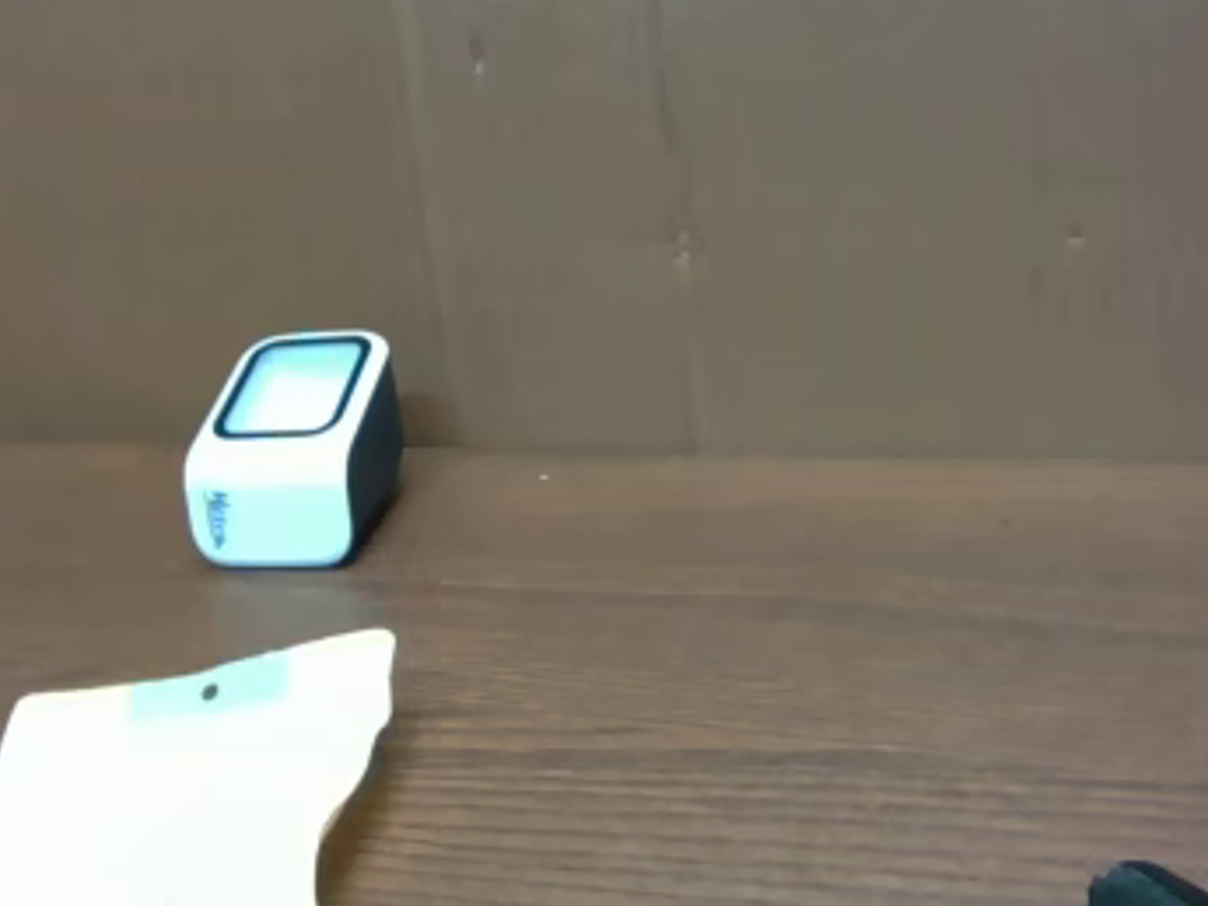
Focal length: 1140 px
Question: Would turning the camera left reduce the error in centring the pouch? Return JSON.
Answer: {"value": "yes"}

Question: In a re-render with exponential distance fog, which would show weaker contrast, the scanner or the pouch? Return JSON.
Answer: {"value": "the scanner"}

Question: To drop the scanner out of the shot soonest, which way should the camera pan, left or right? Return JSON.
Answer: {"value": "right"}

Question: Would a line sliding down from the top of the photo reach the scanner before the pouch? Return JSON.
Answer: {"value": "yes"}

Question: If a horizontal line sweeps up the photo from its bottom edge, which would it touch first, the pouch or the scanner? Return JSON.
Answer: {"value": "the pouch"}

